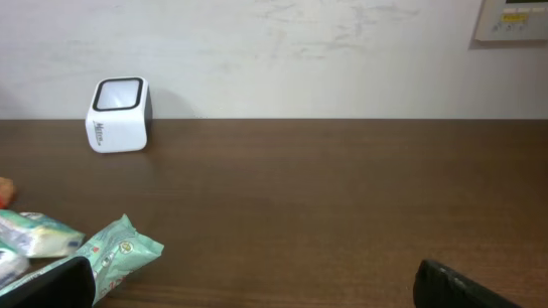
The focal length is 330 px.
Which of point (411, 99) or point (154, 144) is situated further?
point (411, 99)

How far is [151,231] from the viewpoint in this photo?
355 millimetres

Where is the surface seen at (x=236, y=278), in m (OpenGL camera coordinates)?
(-0.036, -0.116, -0.302)

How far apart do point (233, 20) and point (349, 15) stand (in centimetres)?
19.2

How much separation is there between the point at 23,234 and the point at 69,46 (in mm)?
412

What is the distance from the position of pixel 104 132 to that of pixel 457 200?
502 mm

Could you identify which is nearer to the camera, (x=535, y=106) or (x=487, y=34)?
(x=487, y=34)

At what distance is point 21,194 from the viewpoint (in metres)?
0.41

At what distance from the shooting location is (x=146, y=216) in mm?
376

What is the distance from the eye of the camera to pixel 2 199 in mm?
350

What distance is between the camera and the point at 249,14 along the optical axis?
1.781ft

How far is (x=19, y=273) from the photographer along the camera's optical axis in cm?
27.8

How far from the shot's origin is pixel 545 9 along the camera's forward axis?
0.54 m

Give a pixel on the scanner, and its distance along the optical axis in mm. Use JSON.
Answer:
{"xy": [119, 116], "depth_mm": 487}

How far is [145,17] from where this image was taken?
21.40 inches

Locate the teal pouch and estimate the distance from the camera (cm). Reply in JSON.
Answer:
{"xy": [119, 253], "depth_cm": 26.5}

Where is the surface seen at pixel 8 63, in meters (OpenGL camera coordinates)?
(-0.501, 0.170, -0.579)

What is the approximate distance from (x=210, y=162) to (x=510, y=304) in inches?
17.48
